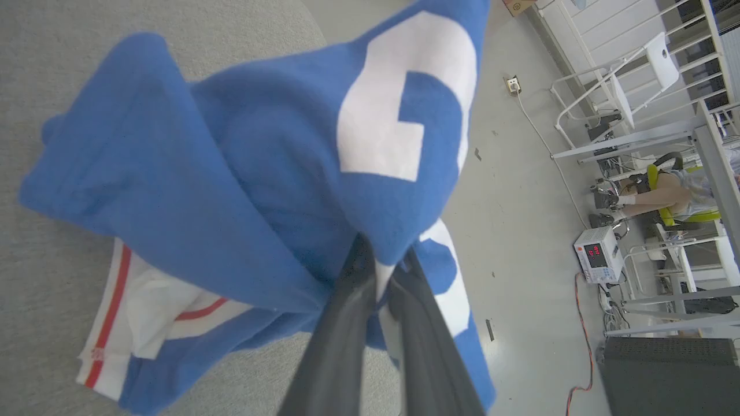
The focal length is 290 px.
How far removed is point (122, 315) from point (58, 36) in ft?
0.563

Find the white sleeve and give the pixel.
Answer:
(151, 300)

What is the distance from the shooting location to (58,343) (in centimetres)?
12.8

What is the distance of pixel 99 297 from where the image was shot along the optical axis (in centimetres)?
14.3

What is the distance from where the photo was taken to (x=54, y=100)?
0.493 ft

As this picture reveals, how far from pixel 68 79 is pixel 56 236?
9.4 centimetres

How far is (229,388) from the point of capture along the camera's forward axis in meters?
0.174

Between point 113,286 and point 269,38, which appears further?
point 269,38

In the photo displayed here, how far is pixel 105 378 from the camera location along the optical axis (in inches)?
5.31

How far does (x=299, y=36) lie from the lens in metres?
0.300

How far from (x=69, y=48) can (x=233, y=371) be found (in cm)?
22.3

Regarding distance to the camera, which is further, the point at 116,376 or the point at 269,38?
the point at 269,38

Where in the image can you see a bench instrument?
(598, 255)

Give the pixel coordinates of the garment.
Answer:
(232,174)

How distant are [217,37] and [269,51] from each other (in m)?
0.046

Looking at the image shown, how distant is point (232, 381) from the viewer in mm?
176

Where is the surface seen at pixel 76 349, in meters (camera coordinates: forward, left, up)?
(0.132, 0.143, -0.070)

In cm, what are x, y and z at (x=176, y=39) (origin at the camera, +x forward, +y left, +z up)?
(20.6, 14.3, 12.6)

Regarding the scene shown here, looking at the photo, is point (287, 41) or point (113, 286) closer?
point (113, 286)

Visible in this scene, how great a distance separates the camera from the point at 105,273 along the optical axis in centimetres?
14.7
